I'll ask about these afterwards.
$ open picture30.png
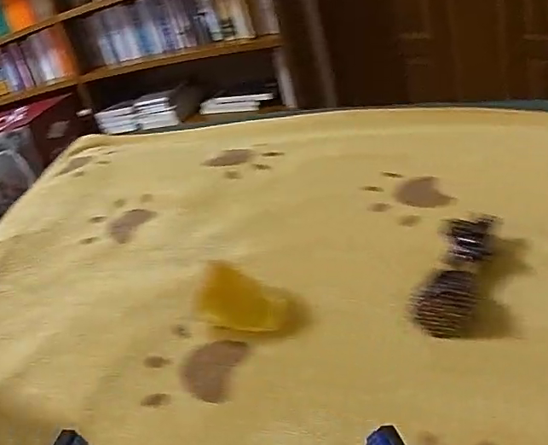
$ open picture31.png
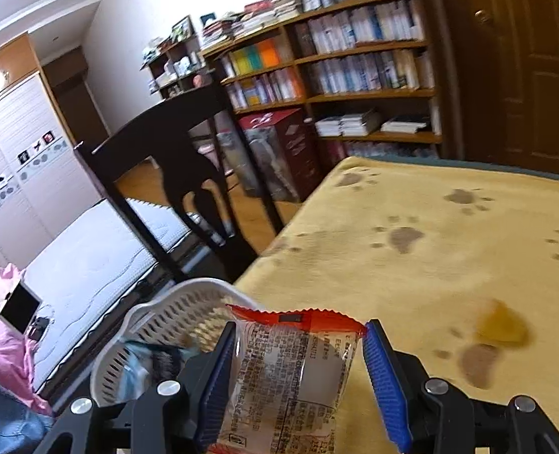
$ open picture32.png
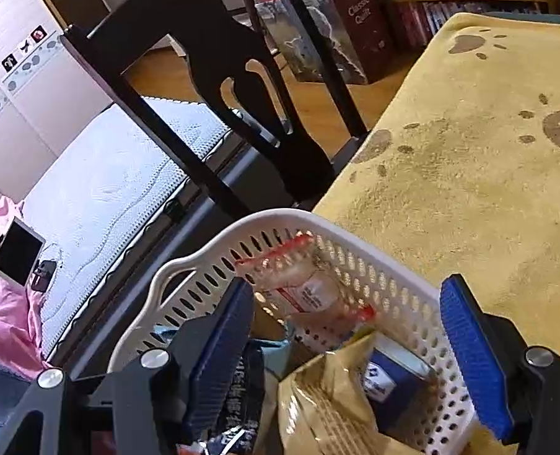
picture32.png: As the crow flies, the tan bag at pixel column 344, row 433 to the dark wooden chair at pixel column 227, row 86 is 62.9 cm.
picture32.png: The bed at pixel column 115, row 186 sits 144.2 cm from the camera.
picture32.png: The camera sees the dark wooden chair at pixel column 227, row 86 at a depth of 65.3 cm.
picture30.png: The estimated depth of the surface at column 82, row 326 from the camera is 31.1 cm.
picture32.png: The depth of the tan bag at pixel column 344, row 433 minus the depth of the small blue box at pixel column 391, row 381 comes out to -5.2 cm.
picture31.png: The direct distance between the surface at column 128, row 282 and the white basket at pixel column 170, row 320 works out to 103.1 cm.
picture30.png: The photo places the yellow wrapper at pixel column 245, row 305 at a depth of 27.7 cm.
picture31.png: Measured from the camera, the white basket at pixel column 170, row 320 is 27.1 cm away.
